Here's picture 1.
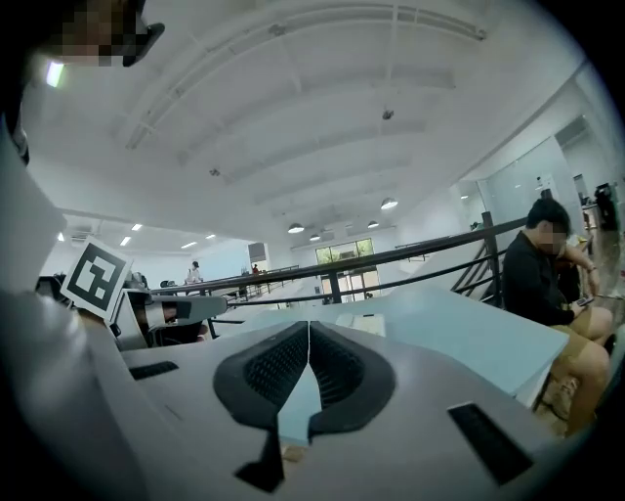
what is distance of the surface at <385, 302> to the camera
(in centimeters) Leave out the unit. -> 80
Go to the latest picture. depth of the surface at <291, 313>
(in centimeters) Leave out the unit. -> 93
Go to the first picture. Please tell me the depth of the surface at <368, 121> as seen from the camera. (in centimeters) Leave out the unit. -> 254
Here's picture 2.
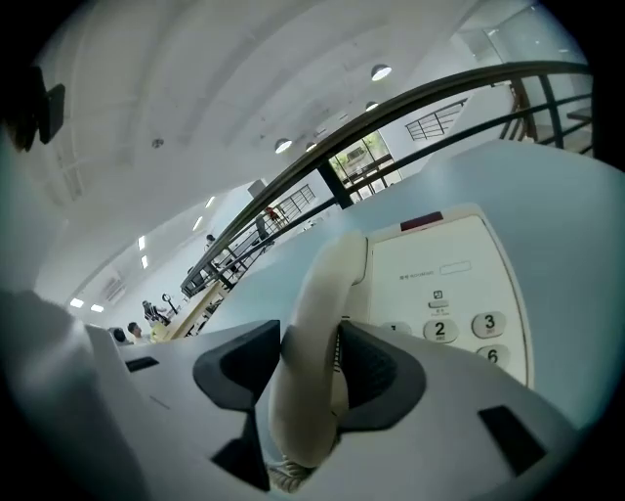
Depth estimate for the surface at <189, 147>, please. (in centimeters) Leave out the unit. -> 248
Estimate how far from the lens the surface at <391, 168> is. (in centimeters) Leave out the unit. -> 53
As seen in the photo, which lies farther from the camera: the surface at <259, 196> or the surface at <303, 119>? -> surface at <303, 119>
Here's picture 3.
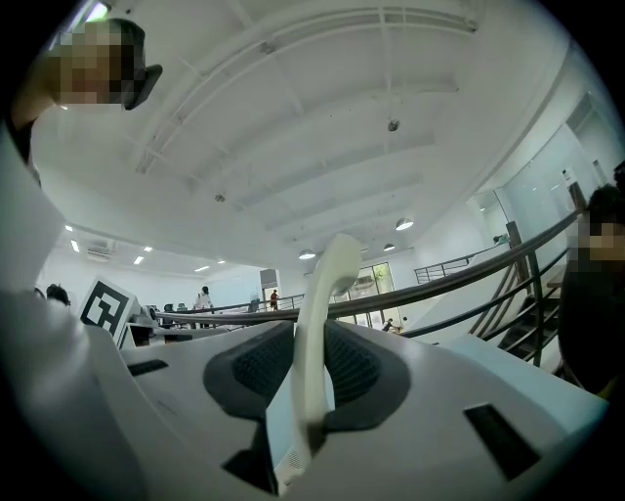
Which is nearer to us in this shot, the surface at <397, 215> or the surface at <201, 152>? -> surface at <201, 152>
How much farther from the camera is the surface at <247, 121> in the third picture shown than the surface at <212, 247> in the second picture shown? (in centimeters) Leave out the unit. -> 78
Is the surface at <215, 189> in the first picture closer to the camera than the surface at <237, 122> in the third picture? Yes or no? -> no
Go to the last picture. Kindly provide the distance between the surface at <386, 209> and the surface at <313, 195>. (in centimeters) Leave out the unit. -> 286
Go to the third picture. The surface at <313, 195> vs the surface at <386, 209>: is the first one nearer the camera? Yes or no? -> yes
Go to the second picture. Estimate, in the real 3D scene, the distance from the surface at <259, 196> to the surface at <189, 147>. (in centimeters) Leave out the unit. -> 383
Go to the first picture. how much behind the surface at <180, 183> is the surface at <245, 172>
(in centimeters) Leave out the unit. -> 88
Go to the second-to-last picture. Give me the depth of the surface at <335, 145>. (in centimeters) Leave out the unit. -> 52
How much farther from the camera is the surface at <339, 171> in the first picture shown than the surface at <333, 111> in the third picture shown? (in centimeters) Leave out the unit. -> 235
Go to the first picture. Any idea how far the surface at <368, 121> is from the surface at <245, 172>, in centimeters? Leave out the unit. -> 330
